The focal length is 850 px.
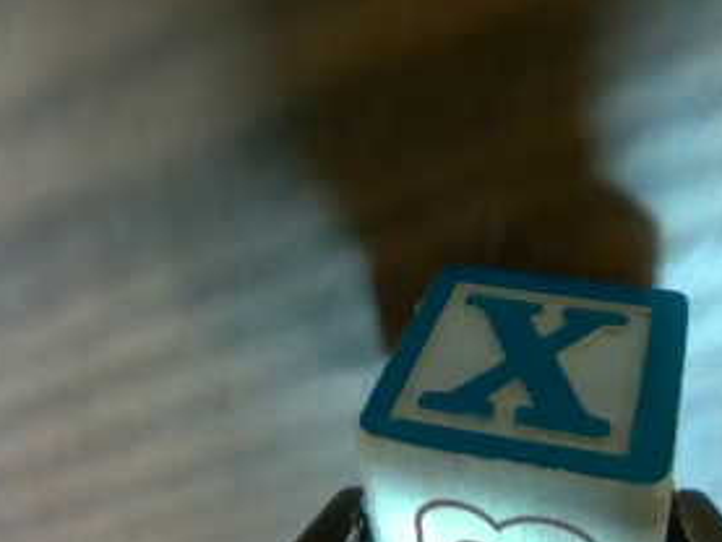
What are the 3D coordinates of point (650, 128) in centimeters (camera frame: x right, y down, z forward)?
(3.2, -1.6, 9.0)

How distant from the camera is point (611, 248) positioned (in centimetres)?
9.9

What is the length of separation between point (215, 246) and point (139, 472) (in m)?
0.041

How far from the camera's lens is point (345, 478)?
12.5 centimetres

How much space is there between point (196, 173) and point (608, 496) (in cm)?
5.7

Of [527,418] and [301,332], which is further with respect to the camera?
[301,332]

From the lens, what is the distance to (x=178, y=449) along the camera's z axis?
0.409ft

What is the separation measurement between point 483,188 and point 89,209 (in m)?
0.045

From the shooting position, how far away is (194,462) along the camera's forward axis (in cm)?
12.6

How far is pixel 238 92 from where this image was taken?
0.094 m

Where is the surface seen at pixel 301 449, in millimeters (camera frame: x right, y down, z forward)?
(-8, 25, 123)

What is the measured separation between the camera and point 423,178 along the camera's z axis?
0.097m

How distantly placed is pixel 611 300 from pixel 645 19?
1.19 inches

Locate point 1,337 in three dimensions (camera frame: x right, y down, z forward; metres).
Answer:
(-0.044, 0.008, 0.116)

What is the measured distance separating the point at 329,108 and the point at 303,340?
3.2cm

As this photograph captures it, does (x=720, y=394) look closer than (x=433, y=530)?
No

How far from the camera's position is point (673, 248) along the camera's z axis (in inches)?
3.86

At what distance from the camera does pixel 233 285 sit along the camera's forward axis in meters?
0.108

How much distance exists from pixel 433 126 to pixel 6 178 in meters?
0.048

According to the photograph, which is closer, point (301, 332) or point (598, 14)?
point (598, 14)

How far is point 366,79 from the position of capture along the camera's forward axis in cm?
9.1
